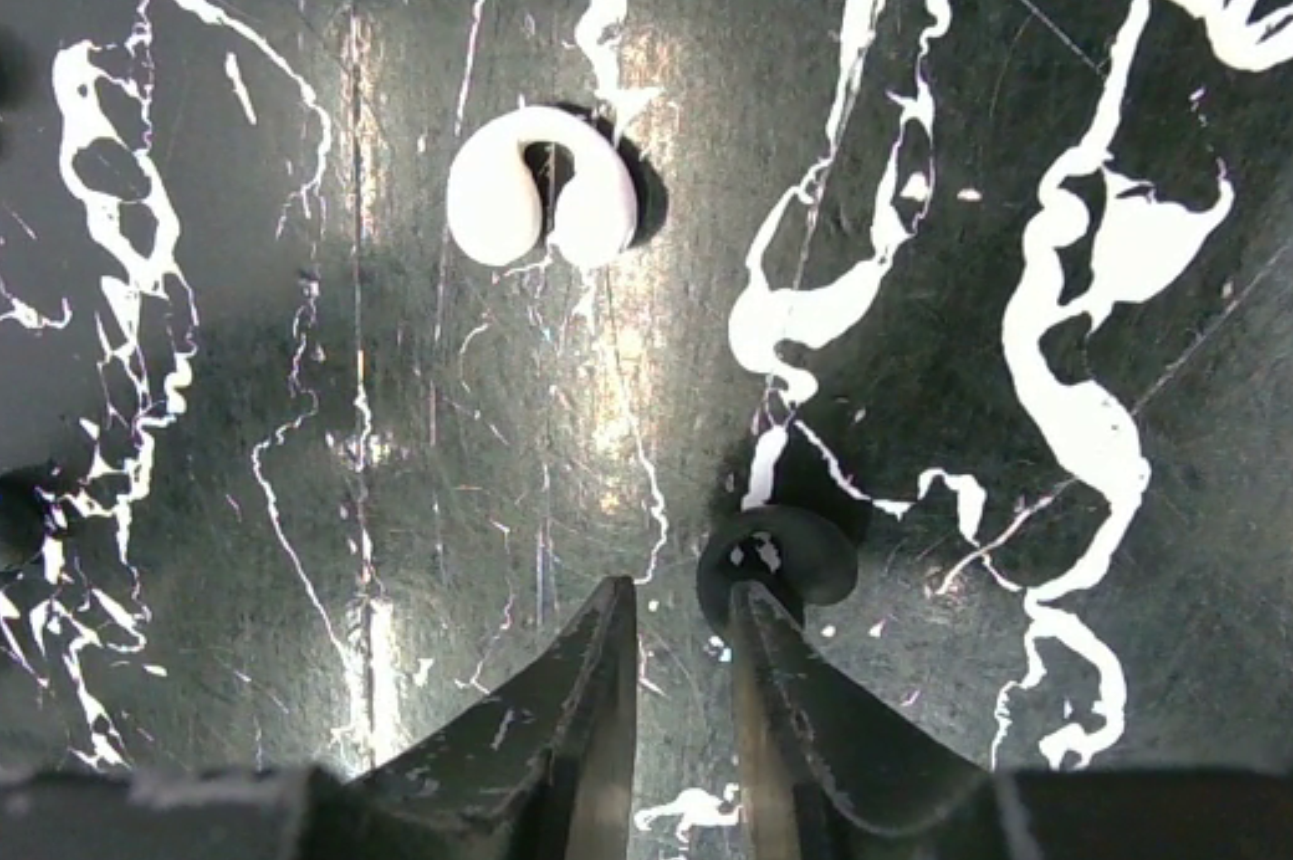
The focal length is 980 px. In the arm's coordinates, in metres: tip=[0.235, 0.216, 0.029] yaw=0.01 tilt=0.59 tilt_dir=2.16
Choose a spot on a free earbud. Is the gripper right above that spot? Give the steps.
Free earbud: pixel (493, 202)
Where the gripper would land: (717, 547)
Gap right in the picture ~ -0.029 m
Gap up in the picture ~ 0.057 m
Picture right, in the arm's axes = (cos(yaw), sin(yaw)) = (cos(0.01), sin(0.01)) = (1.000, 0.010)
Picture up, in the arm's axes = (-sin(yaw), cos(yaw)) = (-0.010, 1.000)
Move = gap right * picture right + gap up * picture up = -0.029 * (1.000, 0.010) + 0.057 * (-0.010, 1.000) = (-0.030, 0.057) m
New position = tip + move = (0.235, 0.216) + (-0.030, 0.057) = (0.205, 0.273) m
Length of the move = sqrt((-0.030)**2 + 0.057**2) = 0.064 m
Lined up (within 0.02 m)? 0.064 >= 0.02, so no
